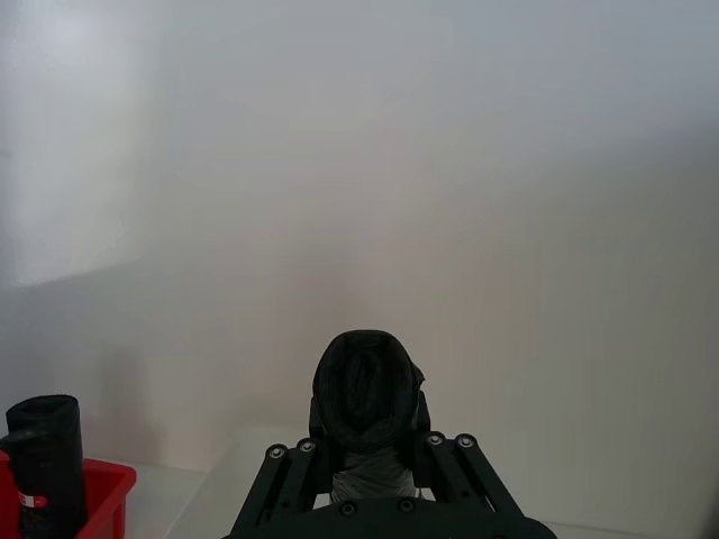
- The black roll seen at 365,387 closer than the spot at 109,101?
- yes
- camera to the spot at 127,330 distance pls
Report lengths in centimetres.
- about 49.6 cm
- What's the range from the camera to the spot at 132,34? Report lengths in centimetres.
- about 42.3 cm
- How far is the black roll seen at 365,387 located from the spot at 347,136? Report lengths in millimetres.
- about 333 mm
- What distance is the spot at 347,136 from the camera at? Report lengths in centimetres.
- about 43.1 cm
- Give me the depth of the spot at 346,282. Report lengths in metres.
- about 0.466 m
